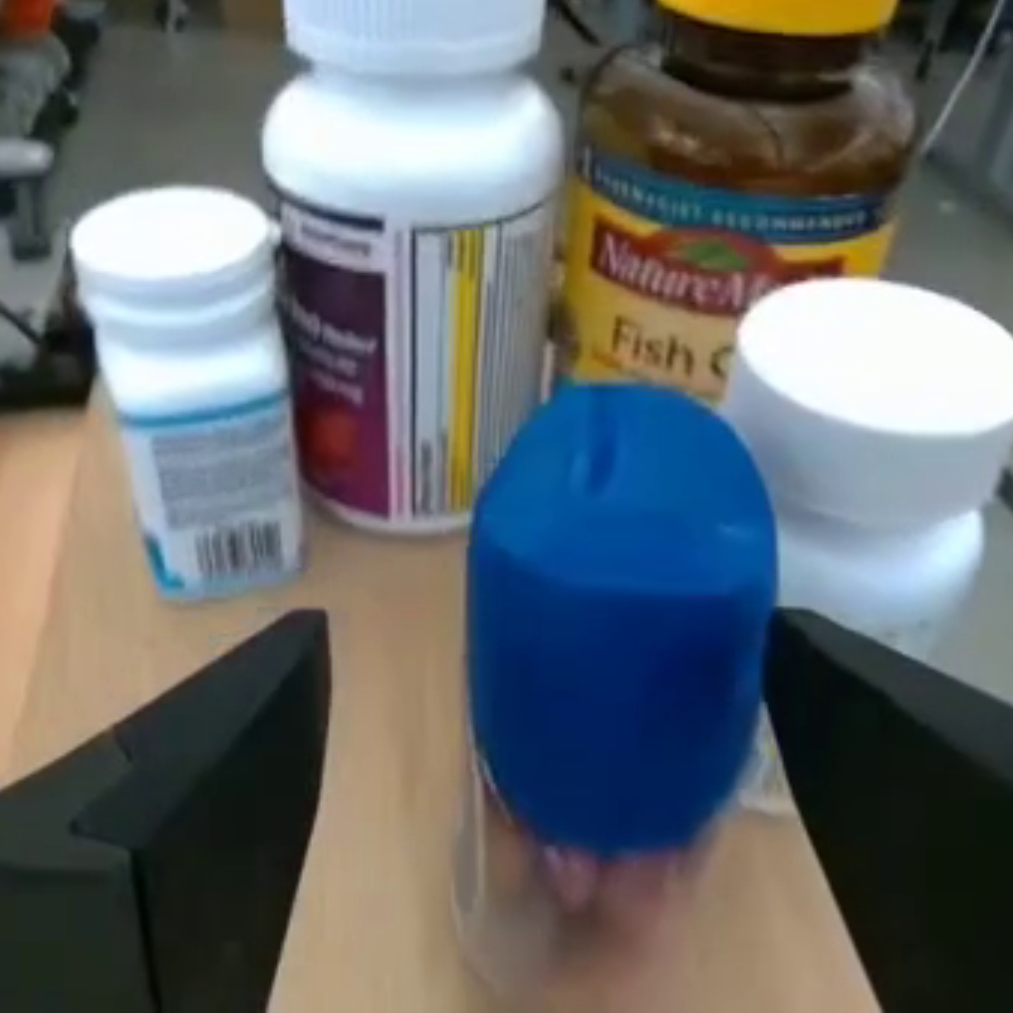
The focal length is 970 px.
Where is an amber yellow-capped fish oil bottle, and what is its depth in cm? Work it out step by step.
Location: (748, 159)
Edge pixels: (576, 150), (904, 176)
Size in the image = sqrt((904 - 576)^2 + (176 - 150)^2) = 329 px
Actual size ≈ 6.6 cm
Distance from the camera = focal length * actual size / size in the image = 970 * 6.6 / 329 = 19.5 cm
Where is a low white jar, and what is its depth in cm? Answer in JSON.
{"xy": [874, 428], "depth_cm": 13.5}
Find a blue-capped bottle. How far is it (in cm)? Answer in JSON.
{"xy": [623, 611], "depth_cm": 11.0}
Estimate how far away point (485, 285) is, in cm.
20.3
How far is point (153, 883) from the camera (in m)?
0.06
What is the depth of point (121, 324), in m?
0.19
